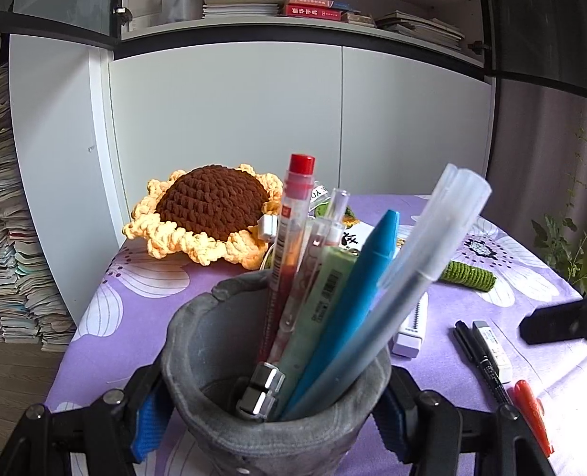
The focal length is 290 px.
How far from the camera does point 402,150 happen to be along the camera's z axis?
703mm

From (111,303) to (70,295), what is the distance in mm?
562

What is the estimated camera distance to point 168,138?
568 millimetres

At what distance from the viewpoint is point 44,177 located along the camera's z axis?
46.1 centimetres

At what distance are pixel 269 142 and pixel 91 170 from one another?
392 millimetres

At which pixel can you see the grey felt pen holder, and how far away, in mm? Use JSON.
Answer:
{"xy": [274, 429], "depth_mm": 59}

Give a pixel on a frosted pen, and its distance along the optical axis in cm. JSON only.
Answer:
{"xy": [411, 282], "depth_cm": 6.3}

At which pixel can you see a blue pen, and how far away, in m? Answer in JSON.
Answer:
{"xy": [349, 305], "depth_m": 0.073}

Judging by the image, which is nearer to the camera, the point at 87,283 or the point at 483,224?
the point at 483,224

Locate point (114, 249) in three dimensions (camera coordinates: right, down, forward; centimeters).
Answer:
(-40.9, 1.9, 58.2)

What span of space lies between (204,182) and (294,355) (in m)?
0.249

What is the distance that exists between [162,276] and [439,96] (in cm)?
77.4

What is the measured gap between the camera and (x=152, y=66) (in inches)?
19.17

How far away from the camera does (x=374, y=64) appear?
58.9cm

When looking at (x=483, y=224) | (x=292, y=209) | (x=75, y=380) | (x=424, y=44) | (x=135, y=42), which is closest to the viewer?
(x=292, y=209)

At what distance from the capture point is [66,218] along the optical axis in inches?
20.32

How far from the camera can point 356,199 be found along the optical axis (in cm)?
48.0

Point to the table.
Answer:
(560, 382)

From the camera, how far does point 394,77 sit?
610 millimetres

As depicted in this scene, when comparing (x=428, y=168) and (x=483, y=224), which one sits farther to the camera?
(x=428, y=168)

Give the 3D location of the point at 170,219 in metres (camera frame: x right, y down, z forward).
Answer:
(-0.125, -0.021, 0.281)
